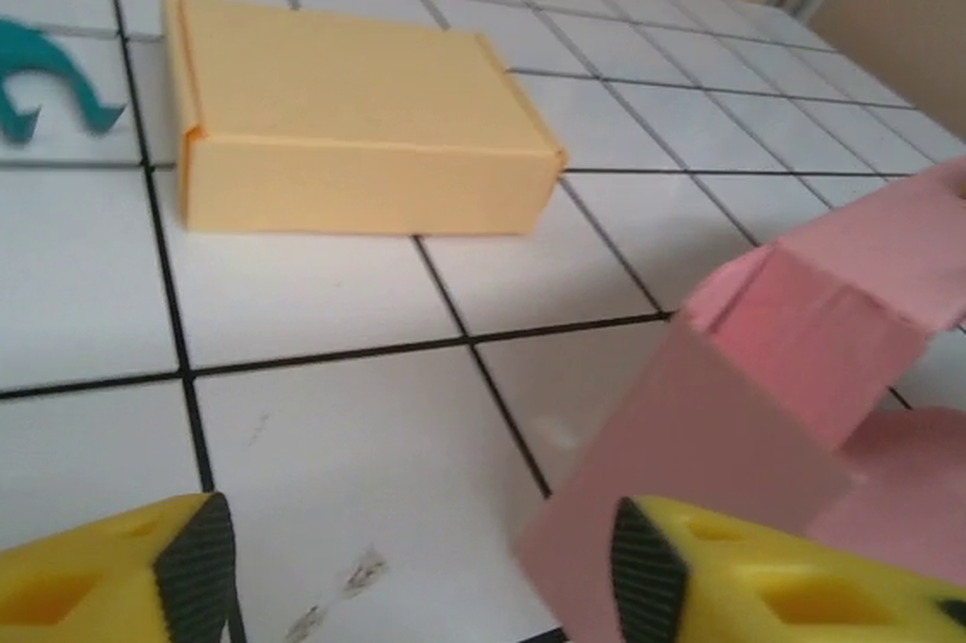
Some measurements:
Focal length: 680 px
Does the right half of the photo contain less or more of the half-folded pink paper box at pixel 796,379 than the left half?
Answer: more
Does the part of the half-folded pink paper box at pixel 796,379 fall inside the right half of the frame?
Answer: yes
